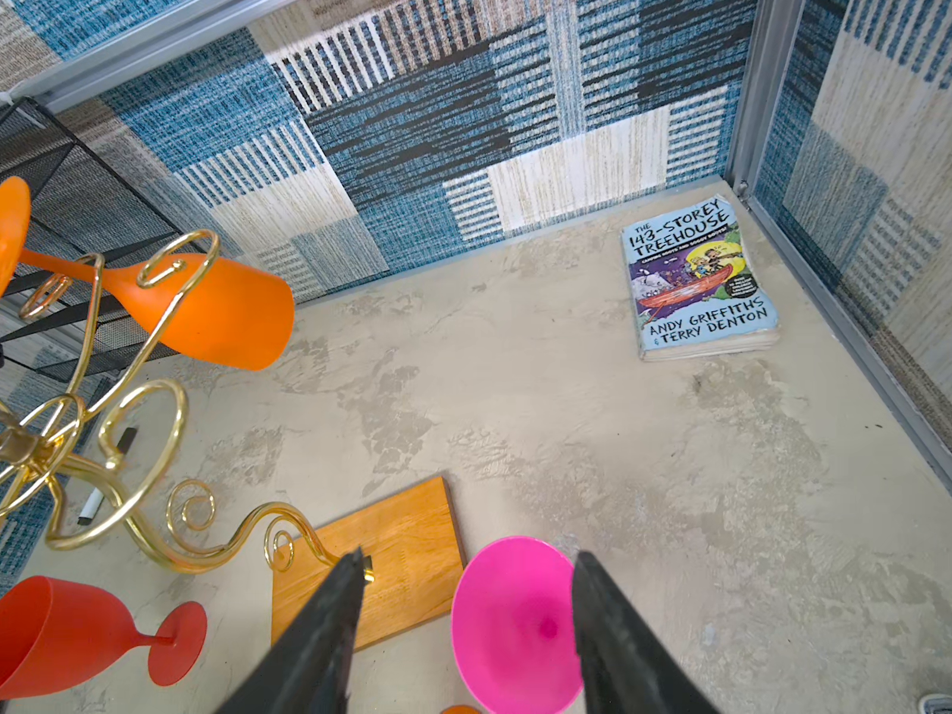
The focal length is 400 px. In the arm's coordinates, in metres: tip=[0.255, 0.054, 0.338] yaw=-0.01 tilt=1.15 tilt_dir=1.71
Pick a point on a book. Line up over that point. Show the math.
Book: pixel (705, 310)
Going straight down, the gripper lands at: (583, 657)
Gap right in the picture ≈ 0.187 m
Gap up in the picture ≈ 0.288 m
Picture right, in the arm's axes = (cos(yaw), sin(yaw)) = (cos(-0.01), sin(-0.01)) = (1.000, -0.010)
Picture up, in the arm's axes = (-sin(yaw), cos(yaw)) = (0.010, 1.000)
Move = gap right × picture right + gap up × picture up = 0.187 × (1.000, -0.010) + 0.288 × (0.010, 1.000) = (0.190, 0.286) m
New position = tip + move = (0.255, 0.054) + (0.190, 0.286) = (0.445, 0.340) m
Distance to move = √(0.190² + 0.286²) = 0.343 m
Lined up before the move (within 0.02 m)? 0.343 ≥ 0.02, so no
